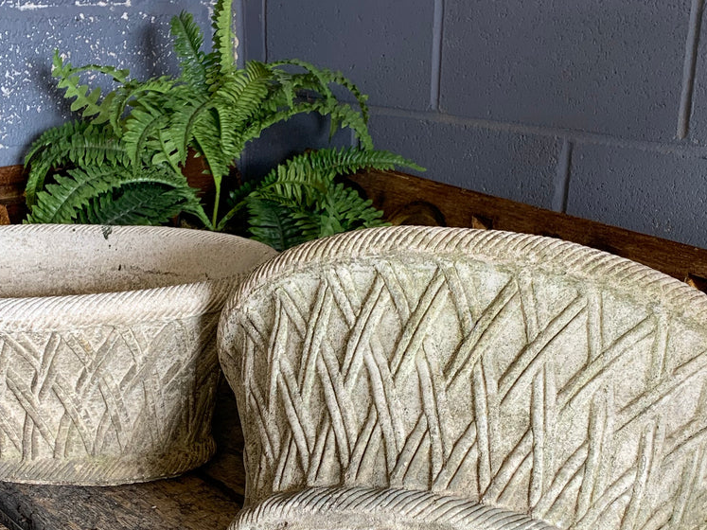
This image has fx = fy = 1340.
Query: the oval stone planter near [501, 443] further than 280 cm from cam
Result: No.
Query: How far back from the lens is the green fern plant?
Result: 198 cm.
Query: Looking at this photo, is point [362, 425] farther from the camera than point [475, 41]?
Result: No.
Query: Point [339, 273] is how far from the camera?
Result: 114 cm.
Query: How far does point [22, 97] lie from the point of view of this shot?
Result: 207 cm.
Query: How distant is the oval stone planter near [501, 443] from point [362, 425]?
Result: 13 cm.
